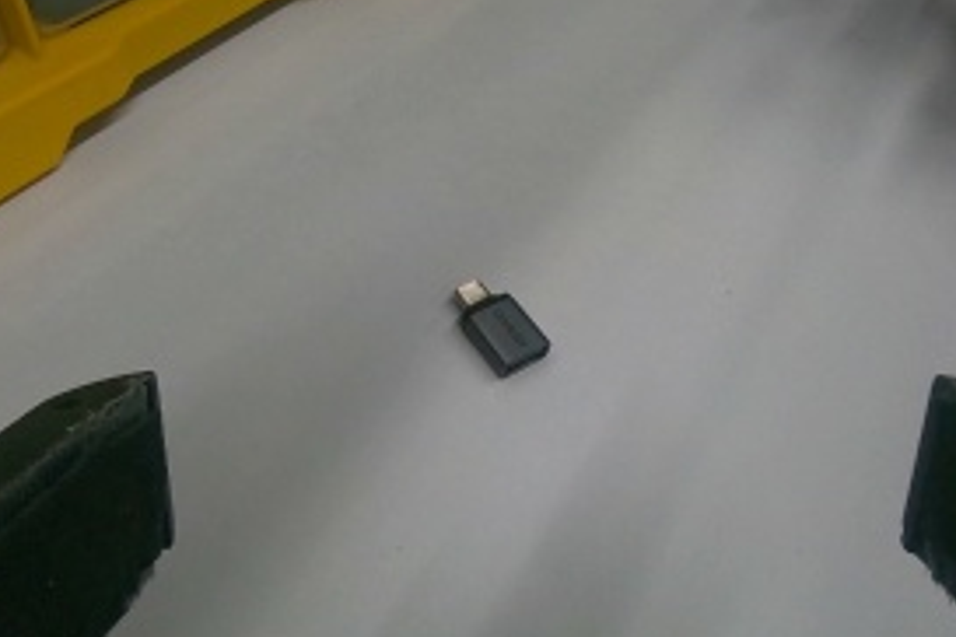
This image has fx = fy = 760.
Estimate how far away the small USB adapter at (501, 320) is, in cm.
19.3
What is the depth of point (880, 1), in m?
0.329
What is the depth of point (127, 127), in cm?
22.3
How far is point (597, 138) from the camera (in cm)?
25.1
